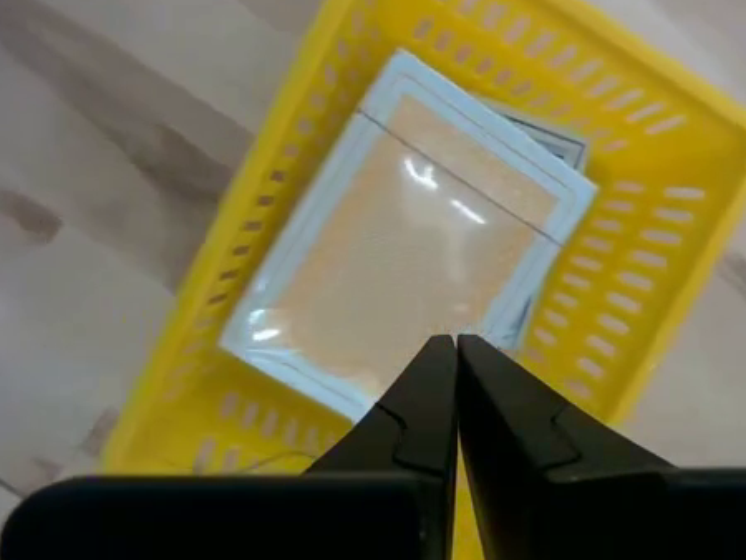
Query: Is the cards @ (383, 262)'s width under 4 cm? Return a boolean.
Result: False
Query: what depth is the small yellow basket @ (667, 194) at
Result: Roughly 15.8 cm.
